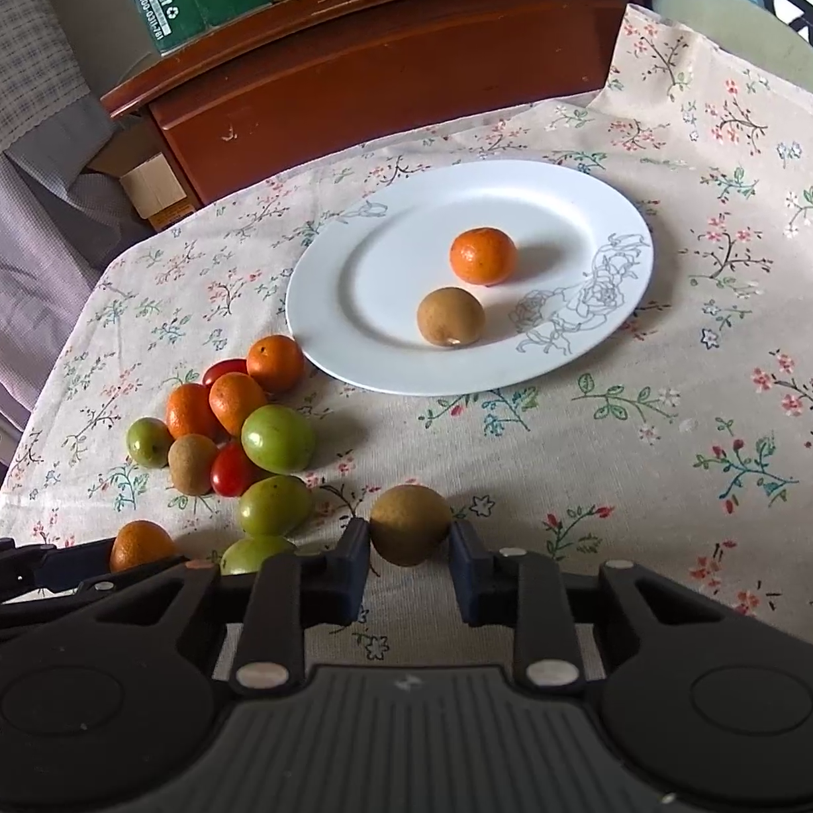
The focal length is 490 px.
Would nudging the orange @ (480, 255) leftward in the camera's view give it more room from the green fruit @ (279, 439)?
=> no
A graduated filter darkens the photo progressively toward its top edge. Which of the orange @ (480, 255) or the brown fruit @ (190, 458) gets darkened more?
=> the orange
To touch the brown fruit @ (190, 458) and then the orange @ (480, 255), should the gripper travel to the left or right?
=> right
